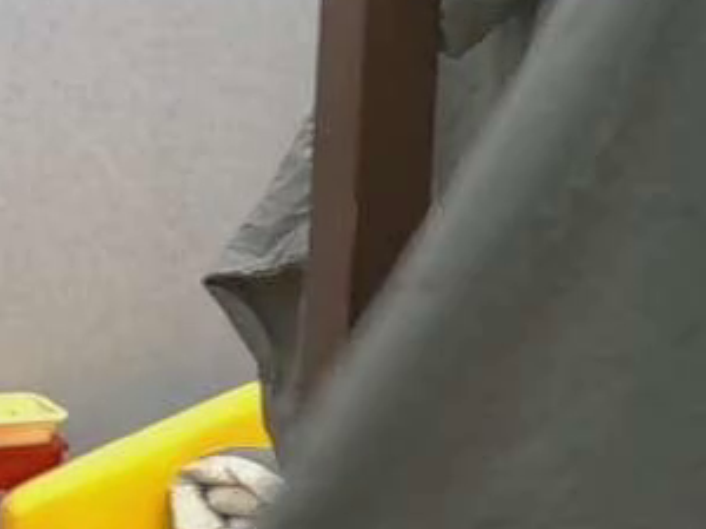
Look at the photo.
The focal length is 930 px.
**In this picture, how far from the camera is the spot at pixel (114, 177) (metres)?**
around 1.88 m

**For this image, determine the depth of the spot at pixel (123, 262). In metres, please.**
around 1.90 m

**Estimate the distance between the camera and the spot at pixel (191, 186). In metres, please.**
around 1.98 m

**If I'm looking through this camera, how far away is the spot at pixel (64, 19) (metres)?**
around 1.80 m

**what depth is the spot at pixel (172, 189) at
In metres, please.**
around 1.95 m

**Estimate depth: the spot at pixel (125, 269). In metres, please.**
around 1.90 m

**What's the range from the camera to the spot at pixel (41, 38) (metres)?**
around 1.77 m

